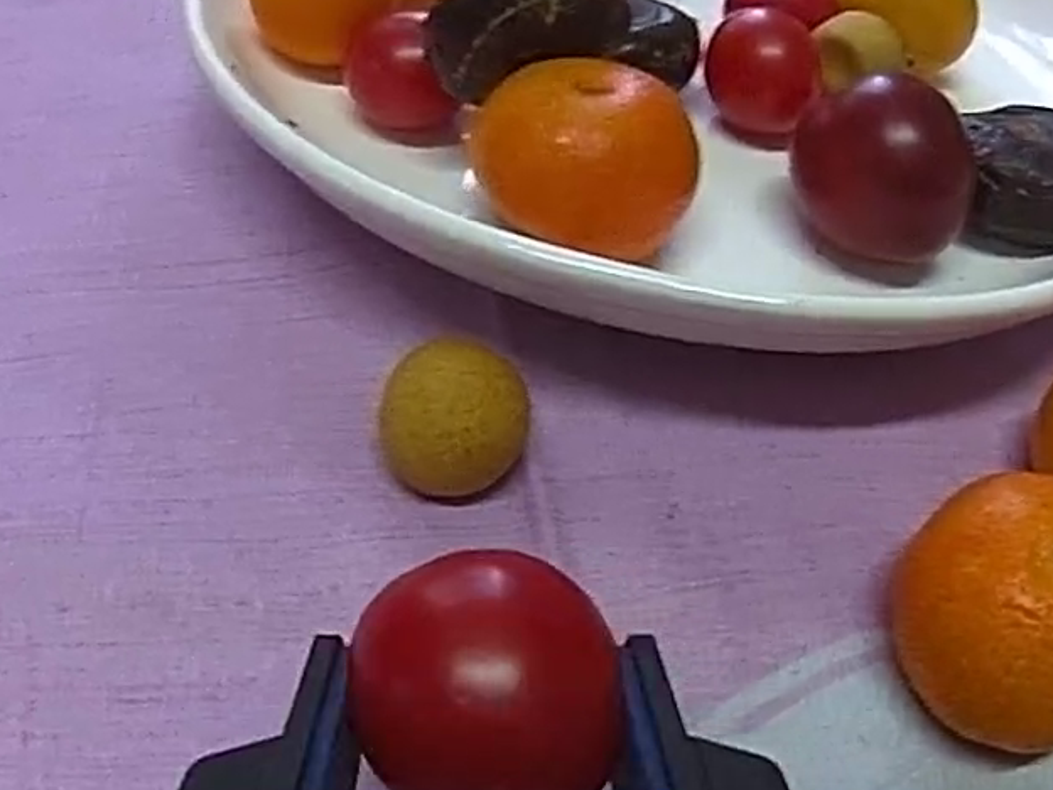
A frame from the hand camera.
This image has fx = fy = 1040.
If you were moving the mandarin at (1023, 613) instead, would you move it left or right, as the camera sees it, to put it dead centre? left
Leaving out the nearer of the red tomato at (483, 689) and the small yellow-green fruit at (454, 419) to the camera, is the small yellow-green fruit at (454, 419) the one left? yes
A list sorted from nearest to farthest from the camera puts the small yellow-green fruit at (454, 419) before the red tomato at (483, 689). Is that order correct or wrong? wrong
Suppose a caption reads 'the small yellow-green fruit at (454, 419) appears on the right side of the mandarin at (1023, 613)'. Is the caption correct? no
